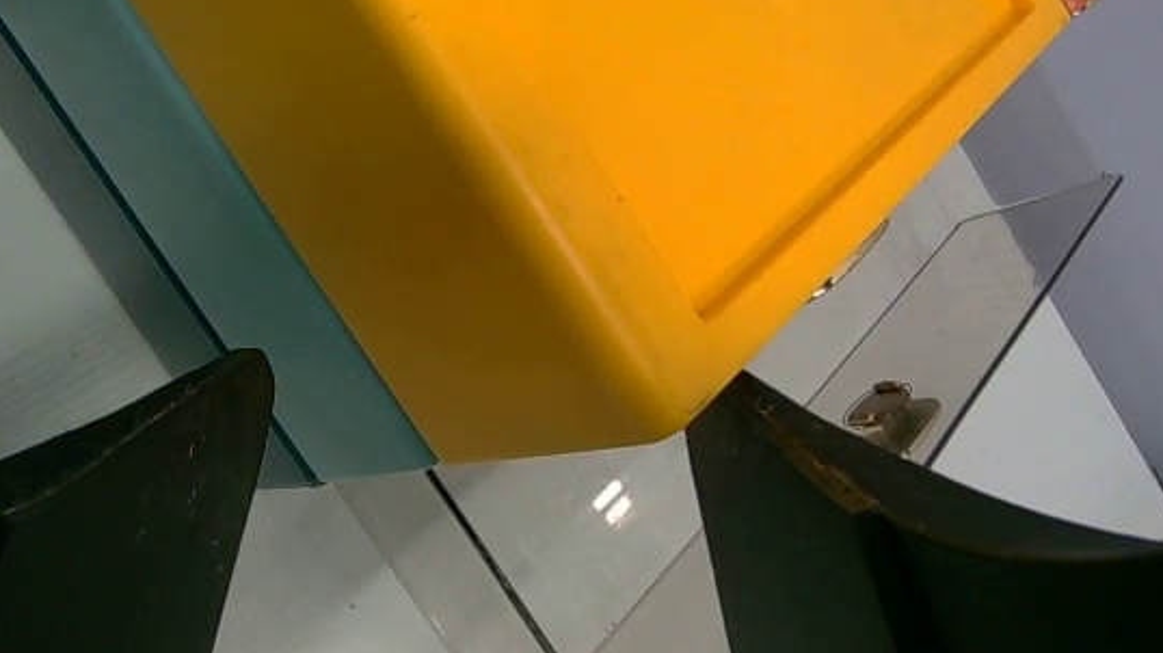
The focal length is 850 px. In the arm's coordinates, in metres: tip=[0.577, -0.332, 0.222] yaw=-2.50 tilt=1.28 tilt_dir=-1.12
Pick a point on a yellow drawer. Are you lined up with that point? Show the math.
Yellow drawer: pixel (539, 42)
Where the gripper would land if it went straight down: (475, 367)
Error right in the picture: about -0.015 m, after correcting for the viewing angle (in raw pixels, the point is right of the landing spot)
Error up in the picture: about 0.037 m
Picture right, in the arm's axes = (cos(yaw), sin(yaw)) = (cos(-2.50), sin(-2.50)) = (-0.801, -0.598)
Picture up, in the arm's axes = (-sin(yaw), cos(yaw)) = (0.598, -0.801)
Move = error right * picture right + error up * picture up = -0.015 * (-0.801, -0.598) + 0.037 * (0.598, -0.801) = (0.034, -0.021) m
New position = tip + move = (0.577, -0.332) + (0.034, -0.021) = (0.611, -0.353) m
Distance to move = sqrt(0.034^2 + (-0.021)^2) = 0.040 m
Lined up (within 0.02 m)? 0.040 >= 0.02, so no
